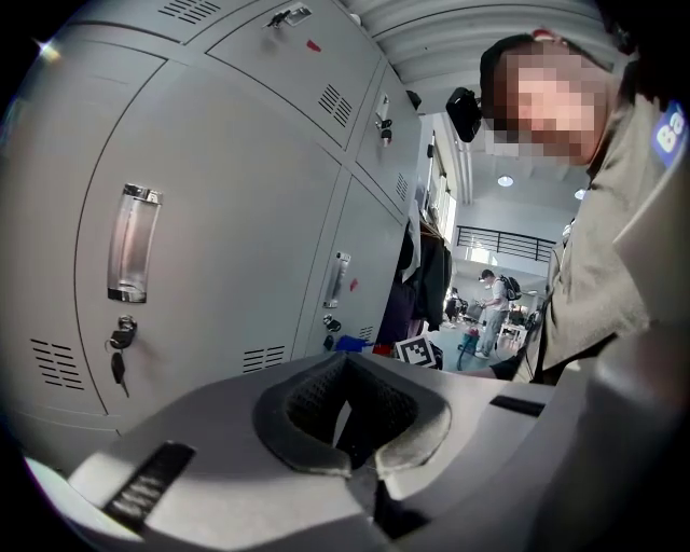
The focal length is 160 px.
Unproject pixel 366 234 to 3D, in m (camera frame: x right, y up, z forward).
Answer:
(0.045, 0.088, 0.347)

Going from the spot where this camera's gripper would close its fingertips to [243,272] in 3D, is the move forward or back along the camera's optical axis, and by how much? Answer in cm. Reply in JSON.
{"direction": "forward", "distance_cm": 6.6}

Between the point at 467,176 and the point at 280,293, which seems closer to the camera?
the point at 280,293

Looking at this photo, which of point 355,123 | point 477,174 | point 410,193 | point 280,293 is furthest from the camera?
point 477,174

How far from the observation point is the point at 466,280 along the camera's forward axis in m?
3.759

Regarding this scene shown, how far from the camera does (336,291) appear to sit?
0.314m

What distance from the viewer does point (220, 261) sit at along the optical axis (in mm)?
153

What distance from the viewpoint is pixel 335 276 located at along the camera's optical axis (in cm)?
30.3

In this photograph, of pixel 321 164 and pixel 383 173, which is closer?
pixel 321 164

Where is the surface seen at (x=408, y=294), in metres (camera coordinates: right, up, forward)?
(0.397, -0.127, 0.985)

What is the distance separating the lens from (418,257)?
1.011 m

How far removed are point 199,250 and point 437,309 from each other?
129.9cm

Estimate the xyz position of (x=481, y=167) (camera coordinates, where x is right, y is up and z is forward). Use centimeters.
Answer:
(361.4, 285.2, 309.4)

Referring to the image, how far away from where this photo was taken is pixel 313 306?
27.5cm

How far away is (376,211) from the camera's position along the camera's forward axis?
0.361 meters

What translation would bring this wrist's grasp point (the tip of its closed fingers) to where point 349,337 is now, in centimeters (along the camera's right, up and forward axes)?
(0.2, -9.0, 24.4)

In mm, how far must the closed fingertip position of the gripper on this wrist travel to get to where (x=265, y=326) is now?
159

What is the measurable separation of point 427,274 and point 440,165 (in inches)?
161.80

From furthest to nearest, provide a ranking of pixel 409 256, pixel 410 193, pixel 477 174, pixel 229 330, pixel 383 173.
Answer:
pixel 477 174 > pixel 409 256 > pixel 410 193 > pixel 383 173 > pixel 229 330

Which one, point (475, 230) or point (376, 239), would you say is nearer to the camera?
point (376, 239)

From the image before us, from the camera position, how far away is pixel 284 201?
0.196 m

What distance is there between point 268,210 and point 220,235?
66 millimetres

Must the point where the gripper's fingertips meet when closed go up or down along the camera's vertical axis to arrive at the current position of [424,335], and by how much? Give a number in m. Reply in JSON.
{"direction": "down", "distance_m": 0.071}

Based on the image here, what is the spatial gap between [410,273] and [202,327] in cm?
107.1

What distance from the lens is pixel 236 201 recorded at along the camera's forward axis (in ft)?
0.500

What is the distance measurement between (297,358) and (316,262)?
0.176 m

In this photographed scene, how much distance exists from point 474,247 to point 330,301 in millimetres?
4986
